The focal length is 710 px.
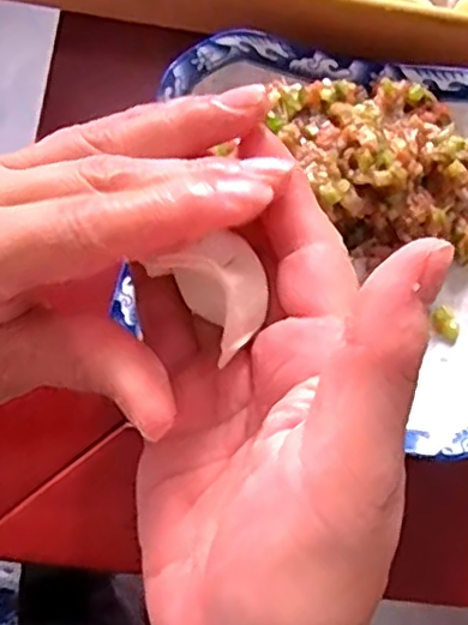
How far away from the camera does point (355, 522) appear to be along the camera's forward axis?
0.519 feet

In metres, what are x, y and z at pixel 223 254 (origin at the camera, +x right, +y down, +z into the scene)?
(-0.003, -0.017, 0.212)

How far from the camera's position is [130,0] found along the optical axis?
36.1 centimetres

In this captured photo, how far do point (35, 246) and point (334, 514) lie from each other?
3.91 inches

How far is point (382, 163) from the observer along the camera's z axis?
30.4 cm

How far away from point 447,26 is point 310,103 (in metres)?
0.083

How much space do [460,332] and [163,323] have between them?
16.2cm

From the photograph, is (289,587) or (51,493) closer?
(289,587)

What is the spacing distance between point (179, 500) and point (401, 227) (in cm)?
17.1

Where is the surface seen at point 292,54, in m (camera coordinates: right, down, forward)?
(0.029, -0.126, 0.343)

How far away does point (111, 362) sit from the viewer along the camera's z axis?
7.69 inches

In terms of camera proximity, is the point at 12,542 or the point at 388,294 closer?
the point at 388,294

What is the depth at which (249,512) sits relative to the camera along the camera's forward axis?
0.170 meters

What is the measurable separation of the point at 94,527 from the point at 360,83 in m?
0.246

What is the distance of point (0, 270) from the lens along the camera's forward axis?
7.44 inches

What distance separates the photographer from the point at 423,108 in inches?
13.16

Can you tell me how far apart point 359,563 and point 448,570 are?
0.185 m

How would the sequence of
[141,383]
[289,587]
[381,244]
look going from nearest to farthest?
[289,587]
[141,383]
[381,244]

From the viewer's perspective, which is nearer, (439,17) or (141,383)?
(141,383)

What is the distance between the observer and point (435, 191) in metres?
0.326

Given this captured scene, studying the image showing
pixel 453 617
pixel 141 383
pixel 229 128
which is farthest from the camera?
pixel 453 617

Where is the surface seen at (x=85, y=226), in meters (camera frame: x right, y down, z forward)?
(-0.038, -0.022, 0.187)

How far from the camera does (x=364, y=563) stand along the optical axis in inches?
6.30
